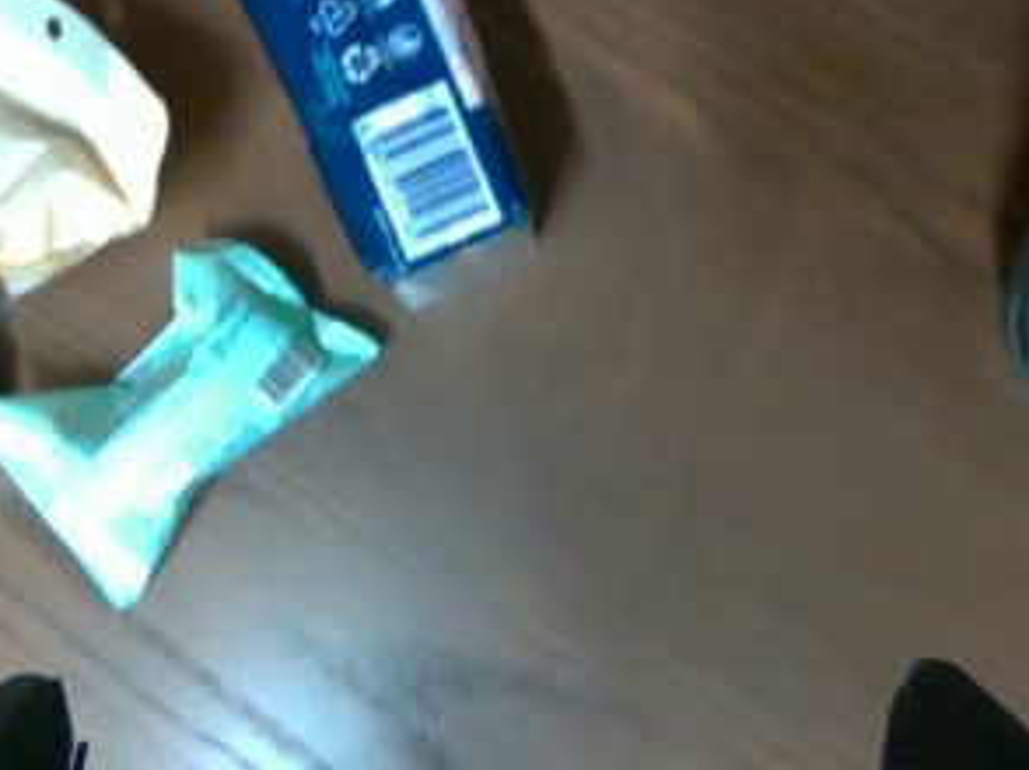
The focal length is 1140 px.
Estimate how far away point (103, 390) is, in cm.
41.0
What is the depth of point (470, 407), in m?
0.41
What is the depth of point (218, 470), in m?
0.42
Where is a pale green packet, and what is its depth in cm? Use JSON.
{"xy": [106, 453], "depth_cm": 37.5}
